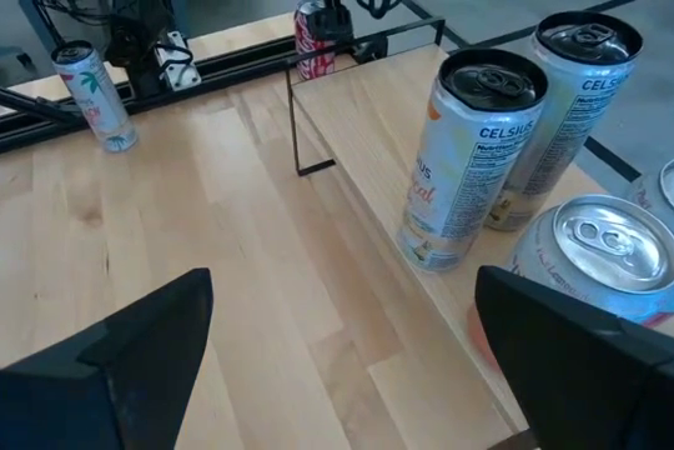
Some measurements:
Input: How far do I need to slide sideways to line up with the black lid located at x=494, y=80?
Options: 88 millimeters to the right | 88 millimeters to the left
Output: 88 millimeters to the right
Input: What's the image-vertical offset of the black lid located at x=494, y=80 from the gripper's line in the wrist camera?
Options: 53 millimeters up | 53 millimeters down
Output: 53 millimeters up
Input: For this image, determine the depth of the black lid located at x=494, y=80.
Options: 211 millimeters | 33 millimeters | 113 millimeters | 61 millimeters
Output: 211 millimeters
